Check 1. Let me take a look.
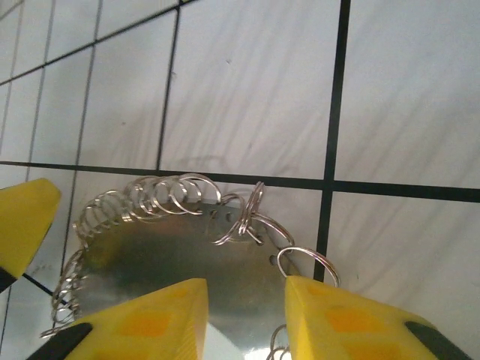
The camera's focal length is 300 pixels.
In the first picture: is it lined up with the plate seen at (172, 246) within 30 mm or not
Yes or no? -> no
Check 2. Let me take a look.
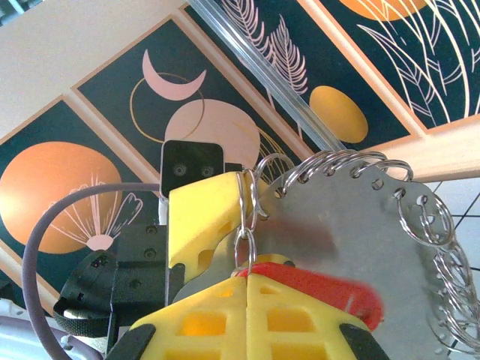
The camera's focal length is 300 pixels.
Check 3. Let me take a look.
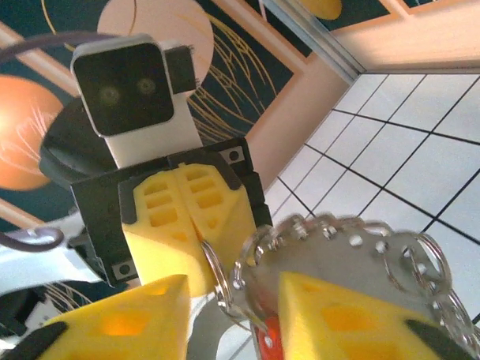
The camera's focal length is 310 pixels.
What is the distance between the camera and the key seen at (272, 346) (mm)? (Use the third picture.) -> 100 mm
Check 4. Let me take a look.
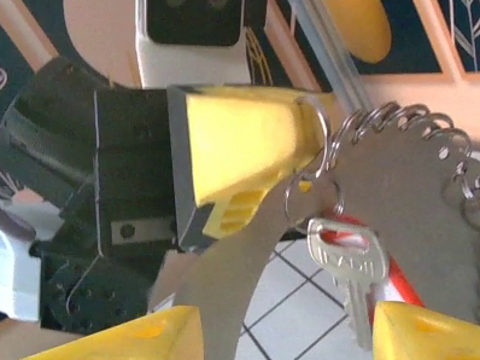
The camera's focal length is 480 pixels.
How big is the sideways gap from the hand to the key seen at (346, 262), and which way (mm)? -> 19 mm right
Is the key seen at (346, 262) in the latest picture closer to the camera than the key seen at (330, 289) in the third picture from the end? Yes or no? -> no
